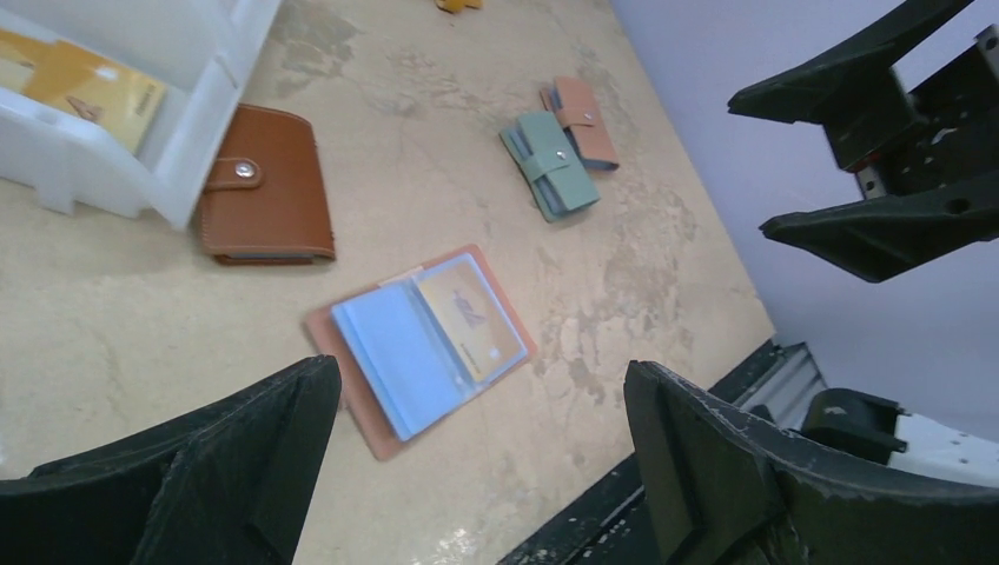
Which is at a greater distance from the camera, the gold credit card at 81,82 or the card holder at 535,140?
the card holder
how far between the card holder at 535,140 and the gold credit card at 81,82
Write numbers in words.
thirteen inches
